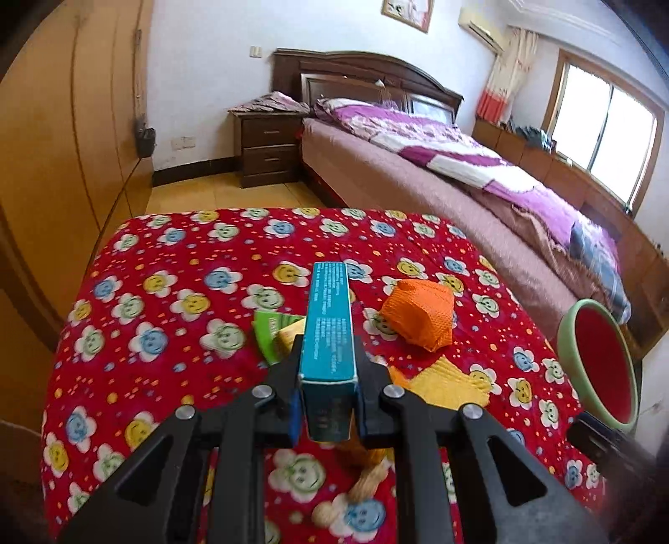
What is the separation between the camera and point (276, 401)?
0.075 meters

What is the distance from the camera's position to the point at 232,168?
1.732m

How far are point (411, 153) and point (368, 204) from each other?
33.9 centimetres

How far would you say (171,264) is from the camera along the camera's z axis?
0.830ft

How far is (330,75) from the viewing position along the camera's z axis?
4.893 feet

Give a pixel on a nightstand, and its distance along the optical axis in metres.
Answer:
[268,147], 1.464 metres

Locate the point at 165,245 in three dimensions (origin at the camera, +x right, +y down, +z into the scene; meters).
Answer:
(-0.210, -0.040, 0.274)

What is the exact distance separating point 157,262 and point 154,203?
1.507 meters

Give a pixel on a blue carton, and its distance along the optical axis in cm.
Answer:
(328, 331), 9.8 cm

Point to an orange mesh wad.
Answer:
(420, 320)

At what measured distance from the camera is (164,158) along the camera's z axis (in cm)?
141.6

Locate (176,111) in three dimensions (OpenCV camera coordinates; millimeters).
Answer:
(-1056, -1124, 1240)

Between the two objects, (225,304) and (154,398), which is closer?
(154,398)

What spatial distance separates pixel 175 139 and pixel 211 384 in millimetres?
1891

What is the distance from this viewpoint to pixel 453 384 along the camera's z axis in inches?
6.69

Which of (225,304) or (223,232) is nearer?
(225,304)

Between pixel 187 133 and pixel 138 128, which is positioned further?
pixel 187 133

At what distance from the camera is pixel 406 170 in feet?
3.097

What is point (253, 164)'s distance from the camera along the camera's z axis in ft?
4.910

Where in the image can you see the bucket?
[602,368]

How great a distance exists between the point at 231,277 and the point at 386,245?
0.199 meters

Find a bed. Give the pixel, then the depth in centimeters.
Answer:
(438, 180), 91.8 centimeters

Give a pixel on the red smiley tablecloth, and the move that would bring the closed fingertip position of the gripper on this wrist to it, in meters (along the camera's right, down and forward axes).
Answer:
(167, 301), offset (-0.162, -0.010, 0.086)
